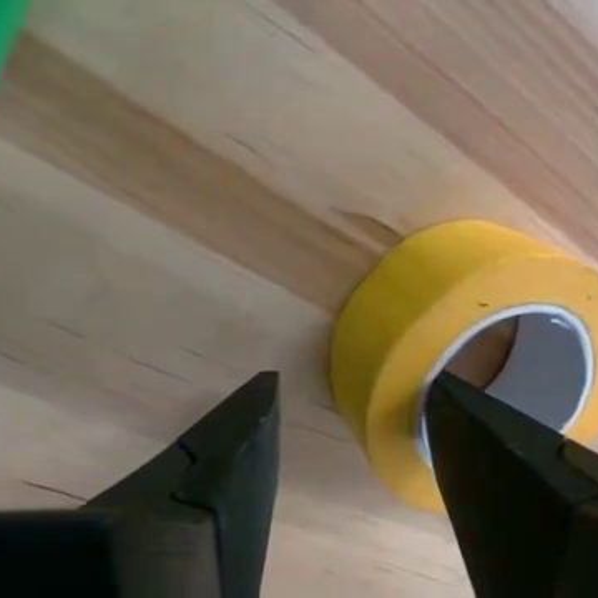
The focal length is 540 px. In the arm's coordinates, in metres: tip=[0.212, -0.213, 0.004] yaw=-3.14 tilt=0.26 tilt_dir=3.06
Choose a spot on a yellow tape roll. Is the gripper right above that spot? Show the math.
Yellow tape roll: at (482, 359)
Spot straight below the gripper: (360, 391)
Error right in the image ≈ 0.039 m
Error up in the image ≈ -0.007 m (as if seen from straight overhead; perspective puts the point's pixel above the landing spot)
Image right, in the arm's axes = (cos(yaw), sin(yaw)) = (cos(-3.14), sin(-3.14)) = (-1.000, -0.002)
Image up, in the arm's axes = (-sin(yaw), cos(yaw)) = (0.002, -1.000)
Move = error right × image right + error up × image up = 0.039 × (-1.000, -0.002) + (-0.007) × (0.002, -1.000) = (-0.039, 0.007) m
Target = tip + move = (0.212, -0.213) + (-0.039, 0.007) = (0.173, -0.206) m
Distance to move = √((-0.039)² + 0.007²) = 0.040 m
Lined up (within 0.02 m)? 0.040 ≥ 0.02, so no
